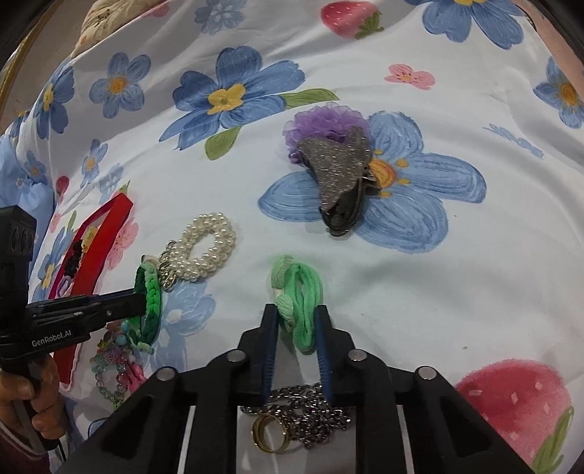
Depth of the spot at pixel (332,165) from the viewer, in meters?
0.150 meters
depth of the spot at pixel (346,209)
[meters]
0.141 meters
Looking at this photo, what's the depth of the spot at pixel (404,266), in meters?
0.119 meters
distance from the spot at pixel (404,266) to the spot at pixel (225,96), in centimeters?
41.0 centimeters
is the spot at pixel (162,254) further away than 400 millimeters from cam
No
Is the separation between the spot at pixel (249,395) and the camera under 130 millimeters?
Yes
